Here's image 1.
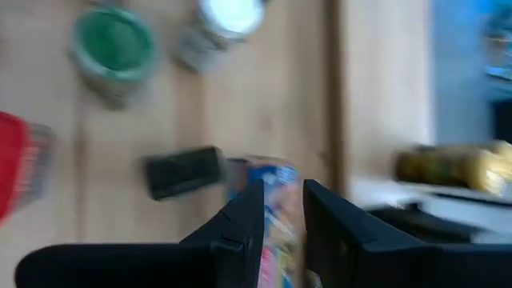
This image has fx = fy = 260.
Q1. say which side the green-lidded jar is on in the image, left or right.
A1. Left.

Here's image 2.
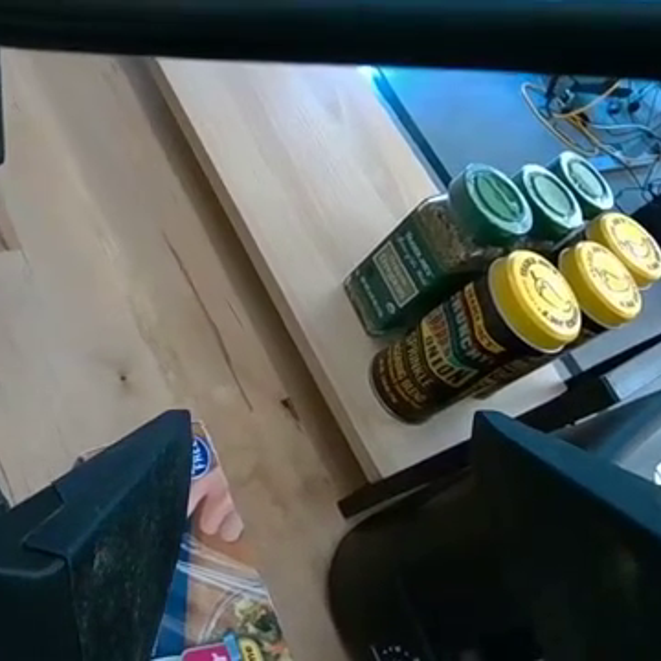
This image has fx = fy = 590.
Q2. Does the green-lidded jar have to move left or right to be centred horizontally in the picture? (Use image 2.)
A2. Left.

